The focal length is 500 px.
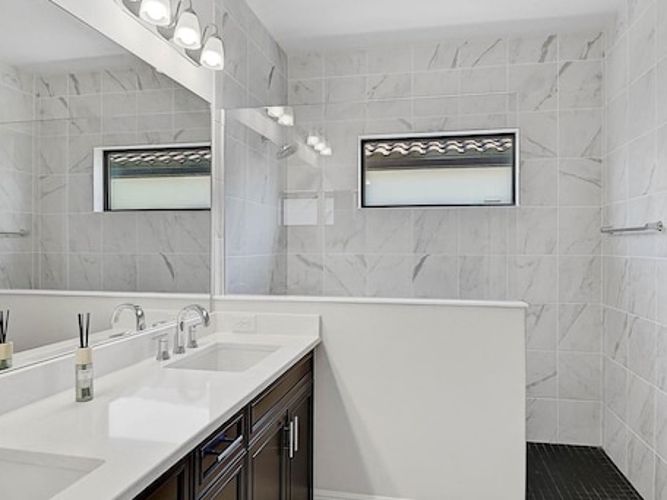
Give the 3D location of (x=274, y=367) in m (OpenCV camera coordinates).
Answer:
(-0.21, 0.42, 1.77)

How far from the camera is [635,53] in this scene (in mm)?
2581

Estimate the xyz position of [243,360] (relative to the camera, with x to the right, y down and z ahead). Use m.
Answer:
(-0.39, 0.48, 2.17)

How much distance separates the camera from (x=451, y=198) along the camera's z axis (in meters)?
2.92

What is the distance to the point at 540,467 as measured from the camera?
2816 millimetres

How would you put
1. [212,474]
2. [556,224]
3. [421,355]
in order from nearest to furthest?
[212,474] → [421,355] → [556,224]

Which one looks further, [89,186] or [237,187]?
[237,187]

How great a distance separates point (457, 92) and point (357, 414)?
2.21 metres

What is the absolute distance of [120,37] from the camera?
1.86 m

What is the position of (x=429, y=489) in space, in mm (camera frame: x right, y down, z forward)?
(423, 1051, 2162)

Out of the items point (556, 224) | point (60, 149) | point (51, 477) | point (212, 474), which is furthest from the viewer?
point (556, 224)

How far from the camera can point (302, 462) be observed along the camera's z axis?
6.94 feet

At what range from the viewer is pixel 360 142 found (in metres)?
2.91

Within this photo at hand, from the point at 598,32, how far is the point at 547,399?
2380mm

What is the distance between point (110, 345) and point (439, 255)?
6.50 ft

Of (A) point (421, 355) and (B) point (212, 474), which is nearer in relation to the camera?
(B) point (212, 474)

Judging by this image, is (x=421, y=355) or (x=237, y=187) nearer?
(x=421, y=355)

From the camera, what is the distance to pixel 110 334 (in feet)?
5.93

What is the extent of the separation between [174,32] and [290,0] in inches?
38.1

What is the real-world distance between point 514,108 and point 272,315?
70.7 inches

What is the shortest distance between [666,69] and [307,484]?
2.51 m

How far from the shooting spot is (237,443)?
1.46m

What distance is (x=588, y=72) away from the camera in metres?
3.10
